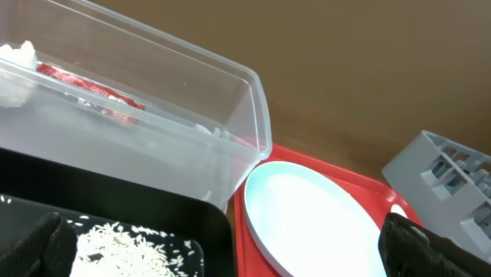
Question: need to line up on the plate @ column 316, row 232, how much each way
Use m. Digits only. Positive means left and up.
Answer: [-0.102, -0.211]

Question: Approach-axis distance from fingertips to the plate @ column 316, row 232, please. Use m. Digits only.
Answer: 0.202

